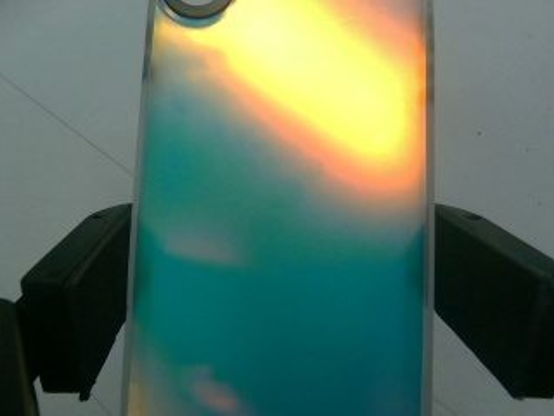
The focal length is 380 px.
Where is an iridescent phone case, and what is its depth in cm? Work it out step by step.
Location: (277, 318)
Edge pixels: (135, 207), (428, 207)
Span in pixels = 428 - 135 = 293 px
Physical span ~ 6.4 cm
Distance from the camera = focal length * physical span / span in pixels = 380 * 6.4 / 293 = 8.3 cm
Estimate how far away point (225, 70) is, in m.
0.085
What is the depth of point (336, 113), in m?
0.084
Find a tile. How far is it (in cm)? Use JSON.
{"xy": [61, 45], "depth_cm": 28.1}
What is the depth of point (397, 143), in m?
0.082
